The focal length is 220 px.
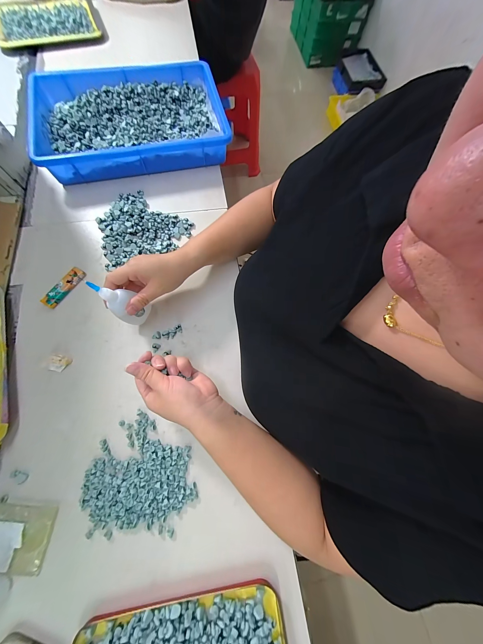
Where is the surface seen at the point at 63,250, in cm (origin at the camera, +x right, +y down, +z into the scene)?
(-32.3, -13.1, 39.8)

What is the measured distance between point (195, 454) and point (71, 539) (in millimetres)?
179

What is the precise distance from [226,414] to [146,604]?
249 mm

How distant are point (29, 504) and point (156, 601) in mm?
204

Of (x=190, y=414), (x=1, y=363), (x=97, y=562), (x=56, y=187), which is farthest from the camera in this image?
(x=56, y=187)

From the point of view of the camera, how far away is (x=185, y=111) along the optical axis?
0.52 metres

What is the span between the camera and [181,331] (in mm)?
372

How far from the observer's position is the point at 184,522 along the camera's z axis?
29.5 centimetres

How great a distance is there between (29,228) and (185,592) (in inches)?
24.74

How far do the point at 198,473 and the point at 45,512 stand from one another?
0.20m

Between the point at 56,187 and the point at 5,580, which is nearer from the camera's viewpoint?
the point at 5,580

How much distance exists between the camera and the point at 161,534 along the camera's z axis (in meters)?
0.29

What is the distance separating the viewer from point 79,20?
59.2 cm

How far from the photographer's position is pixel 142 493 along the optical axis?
0.29 metres

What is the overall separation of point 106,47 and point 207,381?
95.6cm

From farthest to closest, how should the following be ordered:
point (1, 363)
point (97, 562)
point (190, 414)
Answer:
point (1, 363)
point (97, 562)
point (190, 414)

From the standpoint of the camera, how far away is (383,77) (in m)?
1.74

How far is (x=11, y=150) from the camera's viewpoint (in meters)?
0.41

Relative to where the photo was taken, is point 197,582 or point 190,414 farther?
point 197,582

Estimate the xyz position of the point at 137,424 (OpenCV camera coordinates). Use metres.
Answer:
(-0.154, 0.153, 0.325)

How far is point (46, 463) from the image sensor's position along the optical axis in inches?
12.08

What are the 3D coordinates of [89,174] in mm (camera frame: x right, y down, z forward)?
(-301, -294, 435)

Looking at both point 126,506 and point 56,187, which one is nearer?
point 126,506
